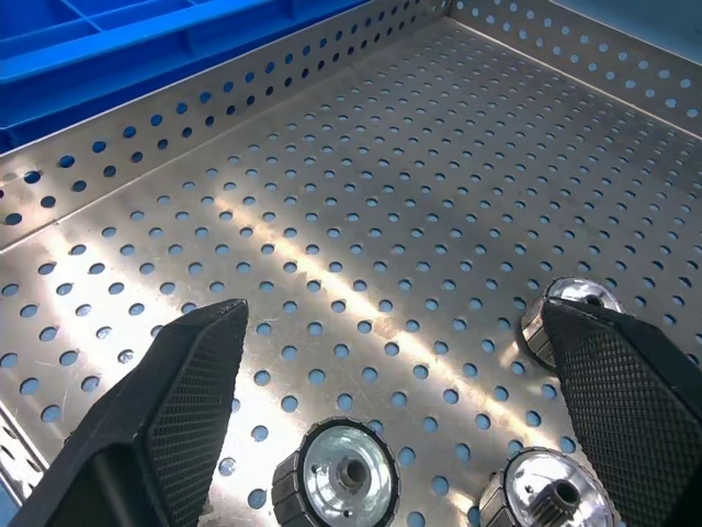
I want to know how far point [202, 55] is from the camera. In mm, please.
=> 246 mm
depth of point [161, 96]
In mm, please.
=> 222 mm
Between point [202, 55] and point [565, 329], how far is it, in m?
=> 0.242 m
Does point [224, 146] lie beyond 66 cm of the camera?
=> no
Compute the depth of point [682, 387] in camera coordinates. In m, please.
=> 0.064 m
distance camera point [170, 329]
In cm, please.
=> 7.7 cm
